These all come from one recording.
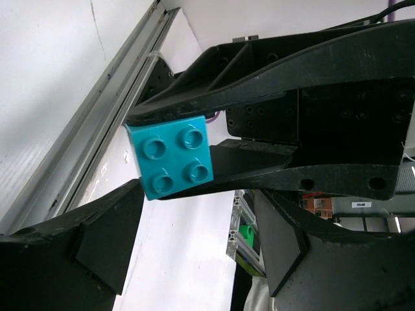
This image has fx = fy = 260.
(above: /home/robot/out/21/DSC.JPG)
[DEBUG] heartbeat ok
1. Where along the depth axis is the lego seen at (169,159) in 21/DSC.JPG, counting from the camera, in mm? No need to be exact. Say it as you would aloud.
one hundred eight millimetres
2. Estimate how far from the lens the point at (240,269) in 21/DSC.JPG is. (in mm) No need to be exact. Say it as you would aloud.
eight hundred ninety-eight millimetres
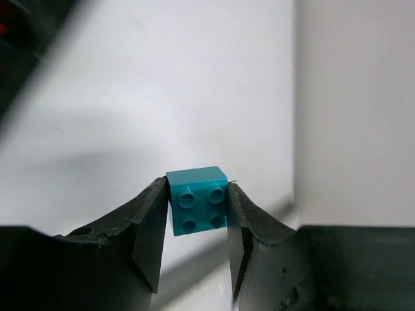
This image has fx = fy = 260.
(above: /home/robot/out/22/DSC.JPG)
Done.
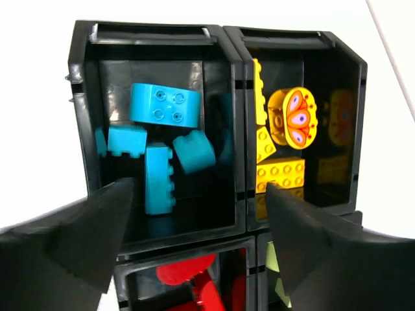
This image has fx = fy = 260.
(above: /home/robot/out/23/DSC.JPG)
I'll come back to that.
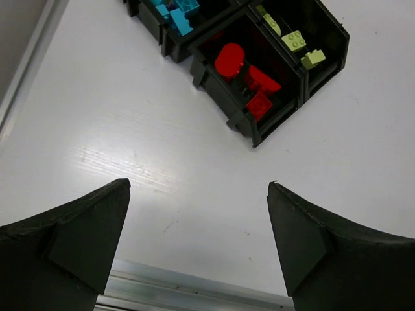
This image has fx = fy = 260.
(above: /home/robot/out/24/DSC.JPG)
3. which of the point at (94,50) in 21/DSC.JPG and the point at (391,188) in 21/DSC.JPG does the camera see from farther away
the point at (94,50) in 21/DSC.JPG
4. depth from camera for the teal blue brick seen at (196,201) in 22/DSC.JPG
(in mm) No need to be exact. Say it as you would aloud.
one hundred thirty-two millimetres
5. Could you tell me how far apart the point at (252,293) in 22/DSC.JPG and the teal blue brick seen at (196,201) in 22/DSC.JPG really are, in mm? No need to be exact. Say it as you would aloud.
sixty-five millimetres
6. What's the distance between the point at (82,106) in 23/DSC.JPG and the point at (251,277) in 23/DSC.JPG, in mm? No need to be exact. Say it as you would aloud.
one hundred ninety-six millimetres
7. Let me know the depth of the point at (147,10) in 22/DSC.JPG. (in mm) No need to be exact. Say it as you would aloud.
three hundred sixty-five millimetres
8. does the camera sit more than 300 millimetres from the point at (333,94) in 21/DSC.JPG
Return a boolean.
false
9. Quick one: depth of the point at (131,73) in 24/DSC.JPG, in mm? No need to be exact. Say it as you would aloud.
four hundred eighteen millimetres
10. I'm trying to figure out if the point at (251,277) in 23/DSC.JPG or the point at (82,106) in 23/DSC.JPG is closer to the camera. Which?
the point at (82,106) in 23/DSC.JPG
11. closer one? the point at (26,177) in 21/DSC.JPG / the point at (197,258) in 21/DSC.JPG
the point at (26,177) in 21/DSC.JPG
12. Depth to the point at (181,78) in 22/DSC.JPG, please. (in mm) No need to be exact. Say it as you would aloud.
four hundred twenty-two millimetres
